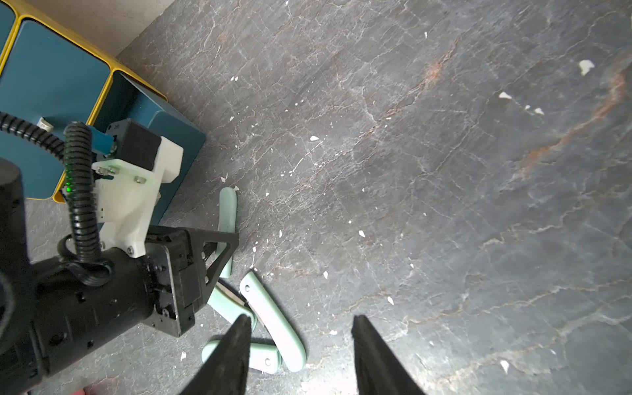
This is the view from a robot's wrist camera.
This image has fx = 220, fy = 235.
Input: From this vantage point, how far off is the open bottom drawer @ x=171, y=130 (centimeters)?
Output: Close to 26.0 centimeters.
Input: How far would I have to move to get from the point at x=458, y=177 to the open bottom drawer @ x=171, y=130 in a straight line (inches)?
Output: About 11.8 inches apart.
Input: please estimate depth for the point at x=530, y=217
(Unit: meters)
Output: 0.160 meters.
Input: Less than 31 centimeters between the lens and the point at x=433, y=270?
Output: Yep
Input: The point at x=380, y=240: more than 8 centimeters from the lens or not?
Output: Yep
